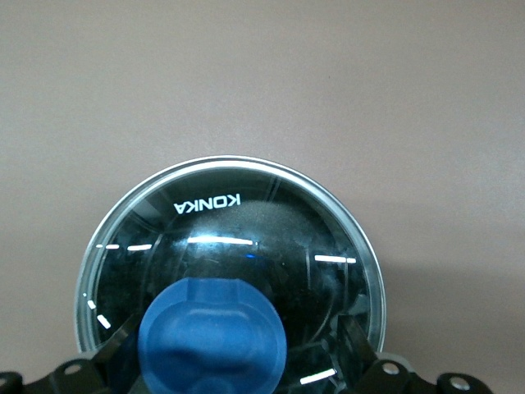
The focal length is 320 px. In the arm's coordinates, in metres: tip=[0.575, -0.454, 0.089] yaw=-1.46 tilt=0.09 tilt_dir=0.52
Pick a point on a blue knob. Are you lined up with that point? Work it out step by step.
Blue knob: pixel (212, 336)
Spot straight below the gripper: (245, 320)
Error right in the image ≈ -0.009 m
Error up in the image ≈ 0.007 m (measured parallel to the ground, though from here the point appears below the landing spot)
Image right, in the arm's axes = (cos(yaw), sin(yaw)) = (cos(-1.46), sin(-1.46)) = (0.111, -0.994)
Image up, in the arm's axes = (-sin(yaw), cos(yaw)) = (0.994, 0.111)
Move = error right × image right + error up × image up = -0.009 × (0.111, -0.994) + 0.007 × (0.994, 0.111) = (0.006, 0.010) m
Goal = tip + move = (0.575, -0.454) + (0.006, 0.010) = (0.581, -0.444) m
Distance to move = √(0.006² + 0.010²) = 0.012 m
Lined up (within 0.02 m)? 0.012 < 0.02, so yes
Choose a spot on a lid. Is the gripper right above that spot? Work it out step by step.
Lid: pixel (248, 219)
Spot straight below the gripper: (245, 320)
Error right in the image ≈ 0.001 m
Error up in the image ≈ 0.050 m
Image right, in the arm's axes = (cos(yaw), sin(yaw)) = (cos(-1.46), sin(-1.46)) = (0.111, -0.994)
Image up, in the arm's axes = (-sin(yaw), cos(yaw)) = (0.994, 0.111)
Move = error right × image right + error up × image up = 0.001 × (0.111, -0.994) + 0.050 × (0.994, 0.111) = (0.050, 0.005) m
Goal = tip + move = (0.575, -0.454) + (0.050, 0.005) = (0.625, -0.449) m
Distance to move = √(0.050² + 0.005²) = 0.050 m
Lined up (within 0.02 m)? 0.050 ≥ 0.02, so no
